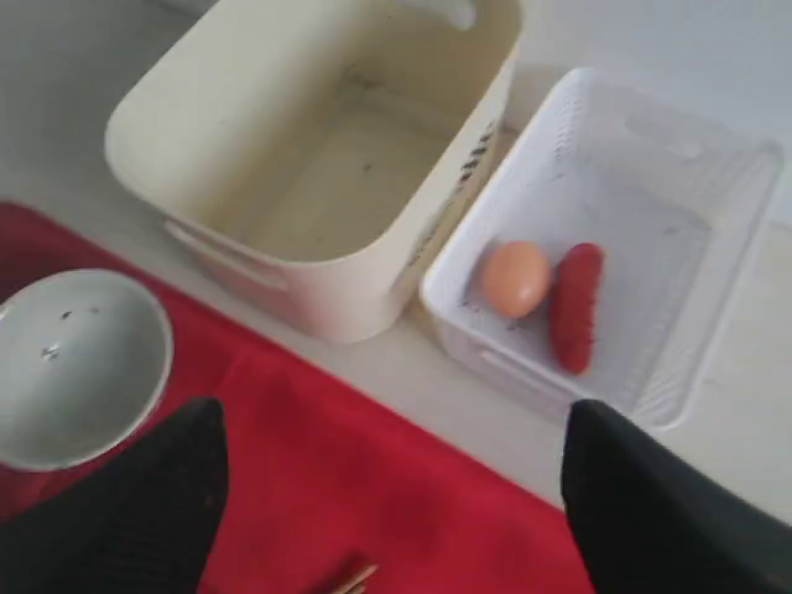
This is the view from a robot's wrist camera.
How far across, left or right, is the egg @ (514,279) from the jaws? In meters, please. Should be 0.080 meters right.
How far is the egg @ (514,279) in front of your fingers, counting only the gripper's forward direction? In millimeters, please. About 268 millimeters, forward only.
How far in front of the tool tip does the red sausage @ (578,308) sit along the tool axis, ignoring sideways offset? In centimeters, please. Approx. 26.0 centimeters.
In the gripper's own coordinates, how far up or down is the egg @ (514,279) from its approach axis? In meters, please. You'd move 0.068 meters down.
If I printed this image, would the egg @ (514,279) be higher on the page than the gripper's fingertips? Yes.
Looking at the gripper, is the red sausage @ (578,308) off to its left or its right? Right, that's it.
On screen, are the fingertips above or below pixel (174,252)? In the image, the fingertips are below pixel (174,252).
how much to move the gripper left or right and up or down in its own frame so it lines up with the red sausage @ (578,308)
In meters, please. Move 0.121 meters right and 0.086 meters down.
